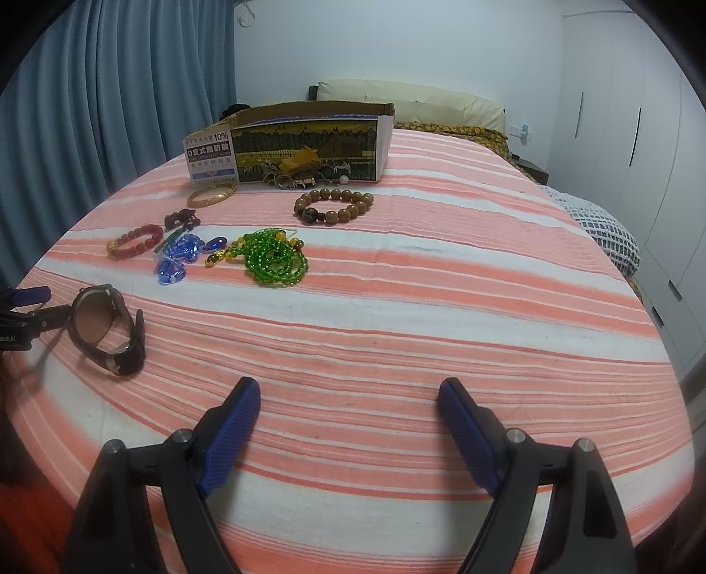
Question: Tell me the distance from the viewpoint to the point at 193,325.
Answer: 14.7 centimeters

Question: Measure how far the point at 426,176 and the point at 438,277 are from each other.
Answer: 22.3 centimeters

Question: Estimate the real-world distance between the point at 185,307 and the point at 202,445.
Answer: 12.0 centimeters

Question: please estimate depth for the point at 438,277
Answer: 17.8 centimeters

Question: What's the depth to the point at 202,445?
Answer: 6.5 centimeters

Question: Pick the farther one: the point at 426,176 or the point at 245,108.
Answer: The point at 245,108

Question: Depth estimate for the point at 185,307, please.
Answer: 15.8 centimeters

Question: What's the camera depth reading for the point at 227,108?
Answer: 193.1 centimeters

